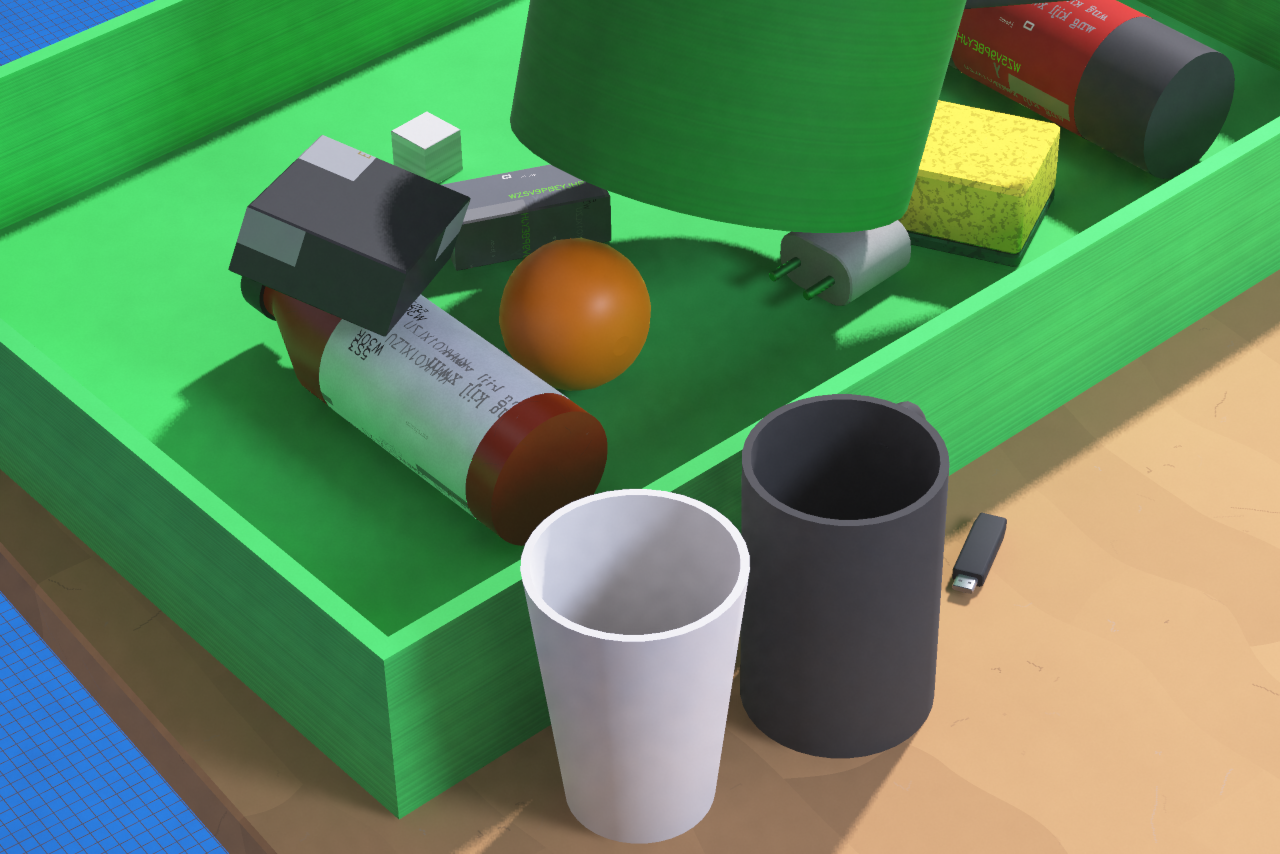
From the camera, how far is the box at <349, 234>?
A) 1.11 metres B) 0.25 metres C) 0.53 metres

A

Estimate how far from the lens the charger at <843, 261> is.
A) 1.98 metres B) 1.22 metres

B

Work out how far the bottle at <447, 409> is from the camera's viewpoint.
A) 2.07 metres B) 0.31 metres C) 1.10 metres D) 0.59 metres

C

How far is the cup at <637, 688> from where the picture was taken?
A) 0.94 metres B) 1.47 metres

A

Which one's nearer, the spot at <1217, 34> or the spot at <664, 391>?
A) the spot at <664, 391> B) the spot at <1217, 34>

A

